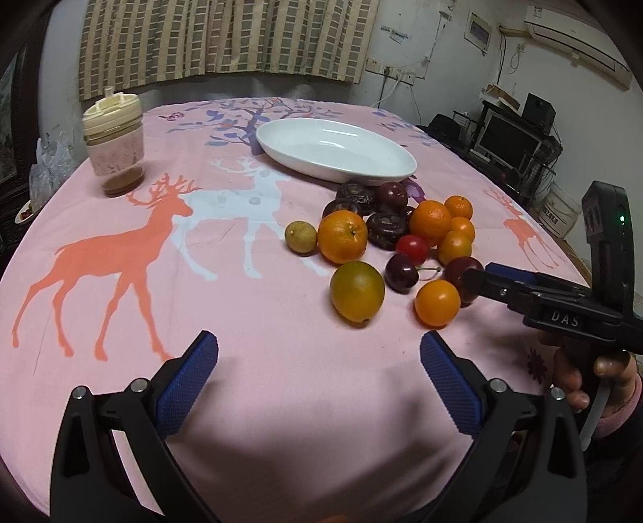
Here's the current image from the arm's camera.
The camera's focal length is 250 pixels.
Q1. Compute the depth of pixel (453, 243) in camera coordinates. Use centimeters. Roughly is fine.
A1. About 21 cm from the camera.

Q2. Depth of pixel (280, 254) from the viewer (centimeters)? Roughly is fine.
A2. About 20 cm.

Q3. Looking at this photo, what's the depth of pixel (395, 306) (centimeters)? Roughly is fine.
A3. Roughly 18 cm from the viewpoint.

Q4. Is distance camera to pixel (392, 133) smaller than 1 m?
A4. Yes

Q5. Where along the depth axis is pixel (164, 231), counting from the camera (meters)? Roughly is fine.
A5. Close to 0.20 m.

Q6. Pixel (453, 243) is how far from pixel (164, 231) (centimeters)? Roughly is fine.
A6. My estimate is 27 cm.

